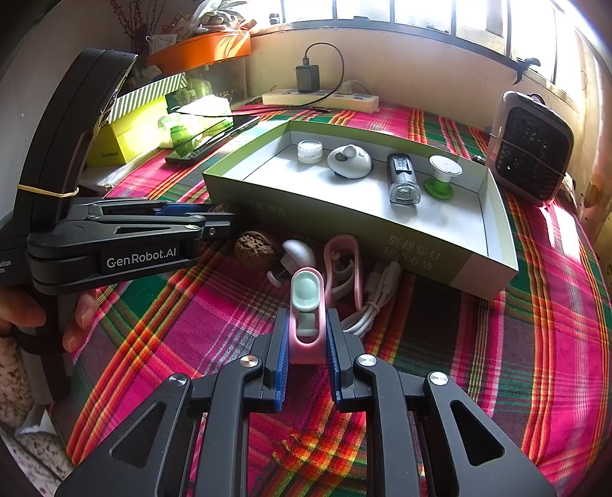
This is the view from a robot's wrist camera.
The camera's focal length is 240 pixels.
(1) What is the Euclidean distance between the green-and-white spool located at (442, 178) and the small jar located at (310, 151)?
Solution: About 13.6 centimeters
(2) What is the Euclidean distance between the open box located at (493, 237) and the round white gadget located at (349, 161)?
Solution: About 14.9 centimeters
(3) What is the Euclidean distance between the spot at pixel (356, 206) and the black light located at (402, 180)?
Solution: About 4.7 centimeters
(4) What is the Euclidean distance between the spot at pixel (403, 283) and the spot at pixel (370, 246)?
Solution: About 3.3 centimeters
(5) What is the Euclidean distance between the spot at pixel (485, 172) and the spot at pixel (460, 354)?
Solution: About 19.0 centimeters
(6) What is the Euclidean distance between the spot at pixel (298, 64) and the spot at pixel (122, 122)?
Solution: About 44.1 centimeters
